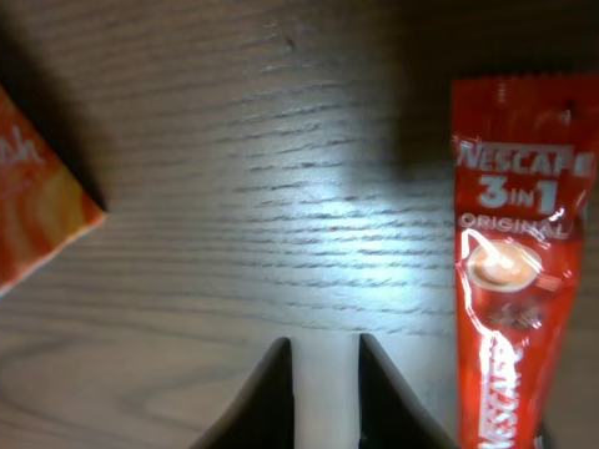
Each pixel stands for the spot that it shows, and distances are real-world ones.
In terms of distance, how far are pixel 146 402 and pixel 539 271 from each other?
0.190 metres

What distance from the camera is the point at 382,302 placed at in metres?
0.135

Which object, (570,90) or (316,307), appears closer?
(570,90)

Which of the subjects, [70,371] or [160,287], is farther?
[70,371]

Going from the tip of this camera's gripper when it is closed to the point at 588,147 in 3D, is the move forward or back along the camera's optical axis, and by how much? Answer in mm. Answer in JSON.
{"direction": "back", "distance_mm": 17}

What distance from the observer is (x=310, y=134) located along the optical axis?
0.113 metres

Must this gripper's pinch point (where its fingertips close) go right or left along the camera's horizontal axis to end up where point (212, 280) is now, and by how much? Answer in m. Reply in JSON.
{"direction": "left", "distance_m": 0.036}

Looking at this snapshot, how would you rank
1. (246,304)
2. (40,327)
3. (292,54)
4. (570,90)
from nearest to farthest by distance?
1. (570,90)
2. (292,54)
3. (246,304)
4. (40,327)

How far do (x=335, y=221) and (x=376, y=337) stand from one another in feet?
0.158

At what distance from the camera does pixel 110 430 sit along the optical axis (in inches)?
8.95

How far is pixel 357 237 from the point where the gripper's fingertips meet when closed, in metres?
0.045

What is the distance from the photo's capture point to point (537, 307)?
9.3cm

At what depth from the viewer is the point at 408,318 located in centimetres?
13.5

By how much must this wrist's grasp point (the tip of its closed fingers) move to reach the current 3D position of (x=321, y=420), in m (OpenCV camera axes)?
(0.005, 0.051, 0.080)

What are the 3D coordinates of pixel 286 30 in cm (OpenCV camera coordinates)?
(-0.3, -4.9, 10.1)

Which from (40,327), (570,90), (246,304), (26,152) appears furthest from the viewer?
(40,327)

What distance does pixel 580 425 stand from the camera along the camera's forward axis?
13.9 centimetres

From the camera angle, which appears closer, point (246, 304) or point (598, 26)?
point (598, 26)

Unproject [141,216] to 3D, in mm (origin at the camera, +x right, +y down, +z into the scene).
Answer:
(-55, -3, 144)

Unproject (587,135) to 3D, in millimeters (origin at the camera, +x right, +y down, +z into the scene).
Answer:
(57, -18, 77)

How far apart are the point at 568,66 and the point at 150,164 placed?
118 millimetres

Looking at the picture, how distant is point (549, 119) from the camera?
0.077 m

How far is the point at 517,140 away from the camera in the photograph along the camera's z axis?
8.1cm

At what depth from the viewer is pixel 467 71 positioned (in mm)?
94

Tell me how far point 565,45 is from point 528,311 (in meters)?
0.061

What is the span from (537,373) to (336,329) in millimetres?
66

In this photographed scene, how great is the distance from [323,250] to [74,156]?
0.293 ft
